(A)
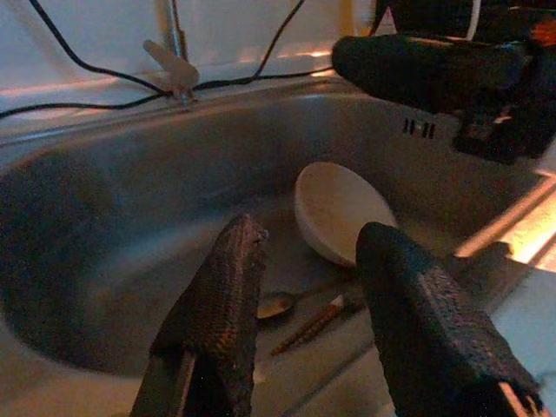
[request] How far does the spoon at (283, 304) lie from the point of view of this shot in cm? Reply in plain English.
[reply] It's roughly 43 centimetres from the lens.
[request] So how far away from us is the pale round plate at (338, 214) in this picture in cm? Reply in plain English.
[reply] Depth: 50 centimetres.
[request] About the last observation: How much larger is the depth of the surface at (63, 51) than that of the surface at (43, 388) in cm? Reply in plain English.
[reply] The surface at (63, 51) is 30 centimetres farther back.
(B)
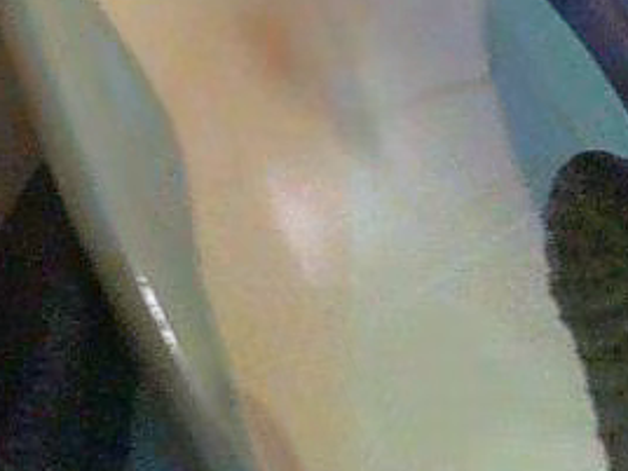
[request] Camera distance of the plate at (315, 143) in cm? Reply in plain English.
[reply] About 15 centimetres from the camera.
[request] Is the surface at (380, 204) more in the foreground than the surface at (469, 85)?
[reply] yes
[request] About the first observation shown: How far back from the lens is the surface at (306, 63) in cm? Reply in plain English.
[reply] 67 centimetres, roughly.
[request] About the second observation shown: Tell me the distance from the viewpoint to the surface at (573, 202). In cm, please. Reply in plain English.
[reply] 10 centimetres.
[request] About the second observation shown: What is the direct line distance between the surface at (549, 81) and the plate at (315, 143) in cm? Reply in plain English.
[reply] Close to 12 centimetres.
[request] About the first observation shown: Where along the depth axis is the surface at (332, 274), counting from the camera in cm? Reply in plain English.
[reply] 47 centimetres, roughly.
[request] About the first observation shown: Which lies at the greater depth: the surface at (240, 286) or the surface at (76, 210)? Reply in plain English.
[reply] The surface at (76, 210) is the farther one.
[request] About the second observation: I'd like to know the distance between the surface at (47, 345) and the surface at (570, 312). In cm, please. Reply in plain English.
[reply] About 6 centimetres apart.
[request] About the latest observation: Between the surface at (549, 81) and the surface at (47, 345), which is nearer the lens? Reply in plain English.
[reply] The surface at (47, 345) is the nearer one.
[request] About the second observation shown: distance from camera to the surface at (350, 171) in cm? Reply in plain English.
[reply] Around 16 centimetres.
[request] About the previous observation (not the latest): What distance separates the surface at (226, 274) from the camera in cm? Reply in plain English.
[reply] It's about 7 centimetres away.
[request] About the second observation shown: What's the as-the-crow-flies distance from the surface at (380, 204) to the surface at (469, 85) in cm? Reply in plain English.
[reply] I get 6 centimetres.
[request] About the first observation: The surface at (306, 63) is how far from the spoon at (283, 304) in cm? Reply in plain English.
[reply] Close to 47 centimetres.
